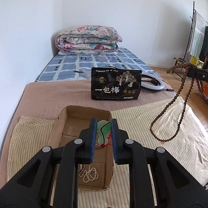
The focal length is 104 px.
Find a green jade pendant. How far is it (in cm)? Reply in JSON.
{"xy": [103, 130], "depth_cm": 12.0}
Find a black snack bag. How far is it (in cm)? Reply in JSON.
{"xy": [116, 83], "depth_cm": 46.7}
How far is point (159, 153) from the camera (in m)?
0.06
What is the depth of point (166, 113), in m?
0.43
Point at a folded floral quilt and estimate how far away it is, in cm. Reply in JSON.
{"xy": [88, 39], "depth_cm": 100.4}
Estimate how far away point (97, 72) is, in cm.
44.0
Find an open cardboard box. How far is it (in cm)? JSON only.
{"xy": [68, 113], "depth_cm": 37.2}
